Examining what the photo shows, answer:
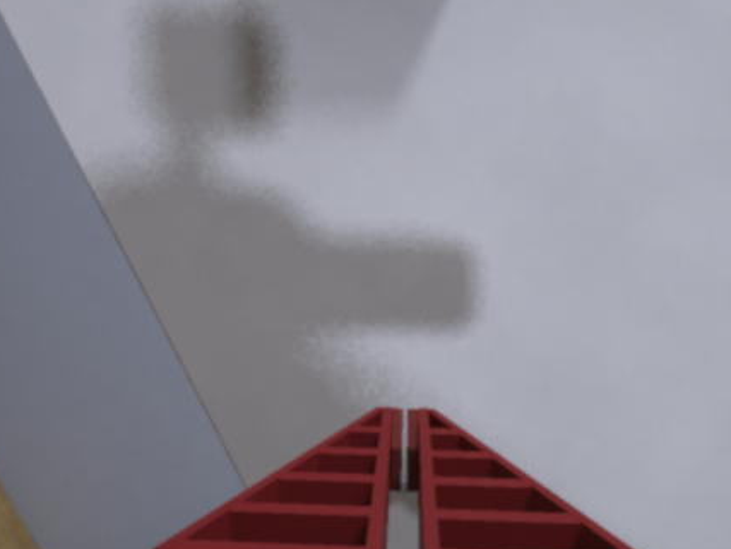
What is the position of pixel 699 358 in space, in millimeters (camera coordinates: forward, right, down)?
(214, 136, 34)

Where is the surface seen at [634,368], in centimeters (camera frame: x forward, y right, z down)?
(21.6, 11.0, 3.8)

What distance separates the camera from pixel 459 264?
211 mm

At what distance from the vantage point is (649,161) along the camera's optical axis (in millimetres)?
199

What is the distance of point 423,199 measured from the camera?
20.7 centimetres

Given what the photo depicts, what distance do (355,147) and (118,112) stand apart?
0.09m

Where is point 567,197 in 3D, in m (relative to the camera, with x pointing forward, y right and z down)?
(0.203, 0.078, -0.030)

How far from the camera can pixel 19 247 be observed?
1.02 m

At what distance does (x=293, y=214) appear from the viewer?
0.693ft

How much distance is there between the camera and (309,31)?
19.6cm

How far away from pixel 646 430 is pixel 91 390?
1.08 meters

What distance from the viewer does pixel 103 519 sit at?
113.4cm

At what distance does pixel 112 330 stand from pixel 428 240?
984 mm

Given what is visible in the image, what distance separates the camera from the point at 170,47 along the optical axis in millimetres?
201

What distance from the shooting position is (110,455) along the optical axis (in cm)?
110.3
